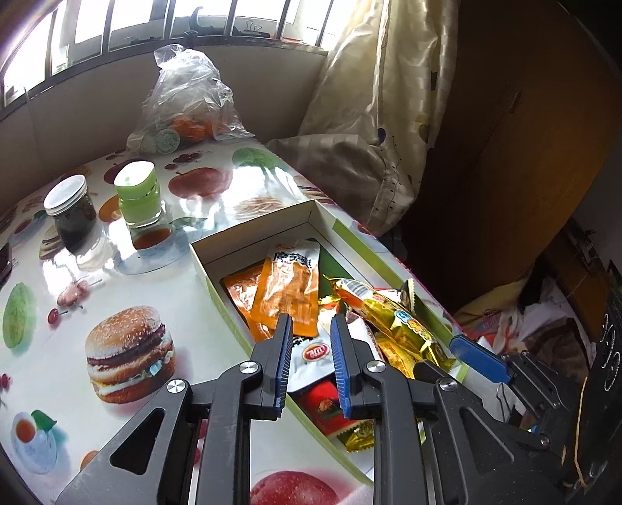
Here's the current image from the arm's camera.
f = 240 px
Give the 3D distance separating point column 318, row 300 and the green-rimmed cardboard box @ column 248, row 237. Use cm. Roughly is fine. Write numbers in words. Nine centimetres
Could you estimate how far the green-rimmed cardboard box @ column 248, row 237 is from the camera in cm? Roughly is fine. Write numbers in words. Twenty-three centimetres
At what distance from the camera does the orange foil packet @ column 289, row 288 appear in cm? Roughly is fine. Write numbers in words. Twenty-one centimetres
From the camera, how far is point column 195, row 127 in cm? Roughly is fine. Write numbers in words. Thirty-five centimetres
